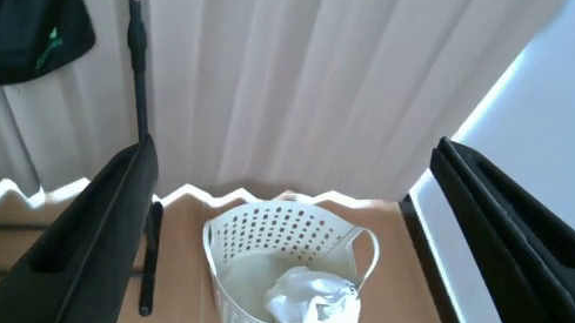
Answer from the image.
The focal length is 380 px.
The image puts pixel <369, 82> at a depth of 1.16 m.
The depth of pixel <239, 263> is 1.31 m.
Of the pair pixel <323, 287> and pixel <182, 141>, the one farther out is pixel <182, 141>.
